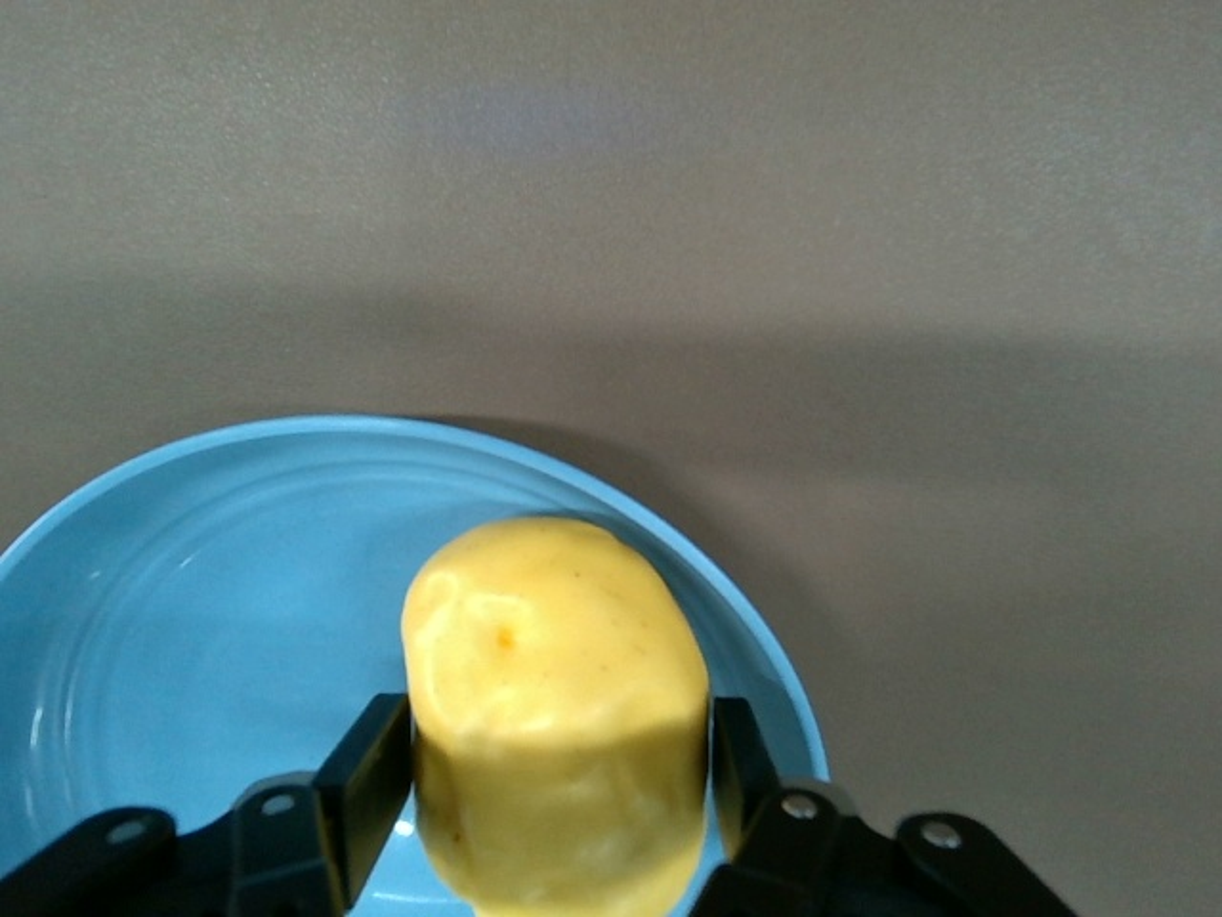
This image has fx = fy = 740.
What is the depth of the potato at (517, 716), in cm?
14.0
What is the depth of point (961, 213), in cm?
15.1
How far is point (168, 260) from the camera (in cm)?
15.6
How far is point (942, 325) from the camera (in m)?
0.16
